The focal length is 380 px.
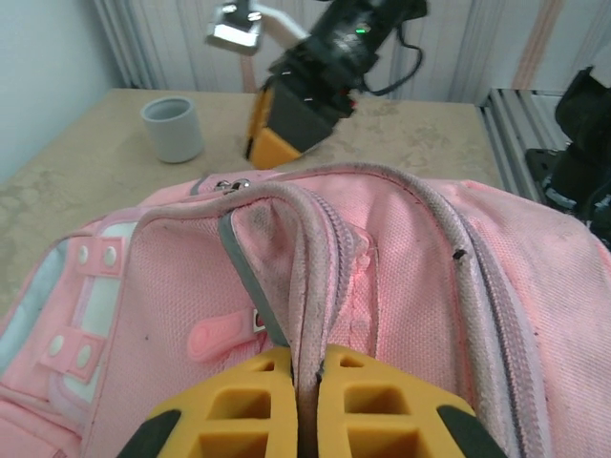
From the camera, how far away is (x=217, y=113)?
0.67 m

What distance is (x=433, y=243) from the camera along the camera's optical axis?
4.60 inches

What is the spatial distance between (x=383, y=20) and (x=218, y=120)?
0.42 m

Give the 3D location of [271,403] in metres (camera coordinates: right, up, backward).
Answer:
(-0.005, -0.030, -0.065)

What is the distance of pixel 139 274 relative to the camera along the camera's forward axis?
15.8 cm

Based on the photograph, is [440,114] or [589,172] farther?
[440,114]

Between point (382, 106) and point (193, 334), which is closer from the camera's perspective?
point (193, 334)

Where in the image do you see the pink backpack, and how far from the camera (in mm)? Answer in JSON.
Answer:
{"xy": [410, 286], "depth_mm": 116}

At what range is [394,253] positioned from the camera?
123 millimetres

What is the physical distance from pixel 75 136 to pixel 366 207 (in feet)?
2.16

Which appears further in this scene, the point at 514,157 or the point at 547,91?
the point at 547,91

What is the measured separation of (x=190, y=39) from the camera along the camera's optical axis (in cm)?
73.8

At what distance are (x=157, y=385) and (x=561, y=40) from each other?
2.596 feet

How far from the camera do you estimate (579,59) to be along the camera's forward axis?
0.65 m

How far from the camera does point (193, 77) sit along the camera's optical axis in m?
0.80

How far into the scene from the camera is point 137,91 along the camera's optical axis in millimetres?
752

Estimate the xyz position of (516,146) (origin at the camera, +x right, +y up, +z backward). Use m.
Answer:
(0.321, 0.124, -0.557)

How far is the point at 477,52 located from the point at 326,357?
741 millimetres
